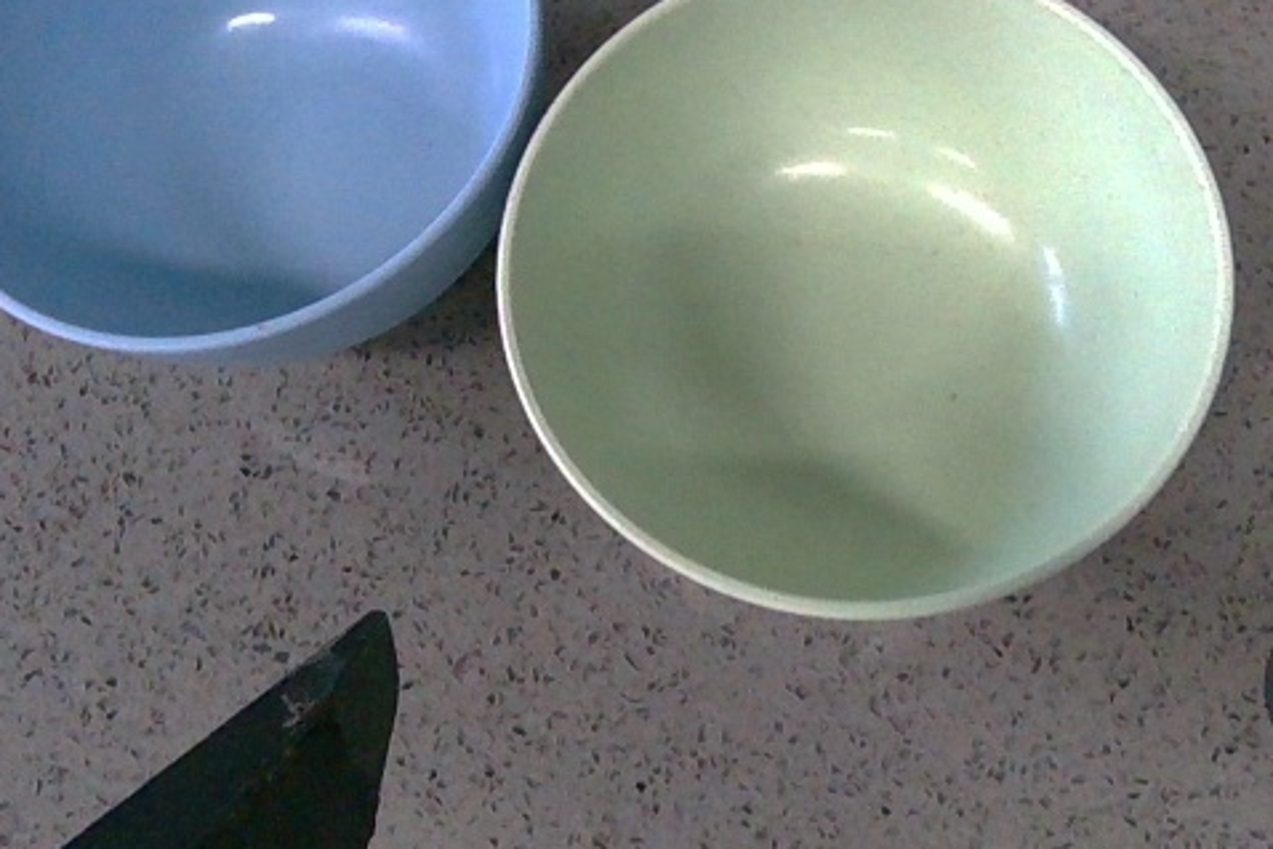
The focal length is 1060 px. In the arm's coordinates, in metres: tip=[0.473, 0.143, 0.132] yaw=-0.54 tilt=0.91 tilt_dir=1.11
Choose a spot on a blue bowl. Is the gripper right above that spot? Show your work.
Blue bowl: pixel (225, 83)
Spot straight below the gripper: (812, 748)
Offset right in the picture ≈ -0.147 m
Offset up in the picture ≈ 0.159 m
Picture right, in the arm's axes = (cos(yaw), sin(yaw)) = (cos(-0.54), sin(-0.54)) = (0.858, -0.514)
Picture up, in the arm's axes = (-sin(yaw), cos(yaw)) = (0.514, 0.858)
Move = offset right × picture right + offset up × picture up = -0.147 × (0.858, -0.514) + 0.159 × (0.514, 0.858) = (-0.044, 0.212) m
New position = tip + move = (0.473, 0.143) + (-0.044, 0.212) = (0.429, 0.355) m
Distance to move = √((-0.044)² + 0.212²) = 0.217 m
Lined up (within 0.02 m)? 0.217 ≥ 0.02, so no
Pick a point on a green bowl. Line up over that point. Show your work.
Green bowl: pixel (869, 264)
Spot straight below the gripper: (812, 748)
Offset right in the picture ≈ 0.015 m
Offset up in the picture ≈ 0.108 m
Picture right, in the arm's axes = (cos(yaw), sin(yaw)) = (cos(-0.54), sin(-0.54)) = (0.858, -0.514)
Picture up, in the arm's axes = (-sin(yaw), cos(yaw)) = (0.514, 0.858)
Move = offset right × picture right + offset up × picture up = 0.015 × (0.858, -0.514) + 0.108 × (0.514, 0.858) = (0.068, 0.085) m
New position = tip + move = (0.473, 0.143) + (0.068, 0.085) = (0.541, 0.228) m
Distance to move = √(0.068² + 0.085²) = 0.109 m
Lined up before moving (within 0.02 m)? 0.109 ≥ 0.02, so no
